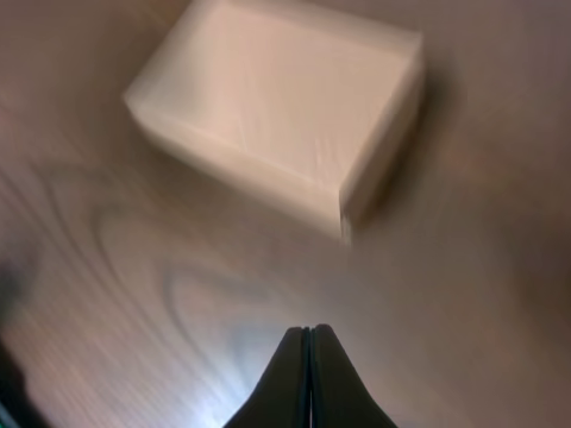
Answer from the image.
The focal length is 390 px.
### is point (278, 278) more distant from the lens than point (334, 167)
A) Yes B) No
A

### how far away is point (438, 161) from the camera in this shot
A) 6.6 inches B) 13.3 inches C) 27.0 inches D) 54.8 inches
B

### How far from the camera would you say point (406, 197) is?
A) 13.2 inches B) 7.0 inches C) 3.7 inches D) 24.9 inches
A

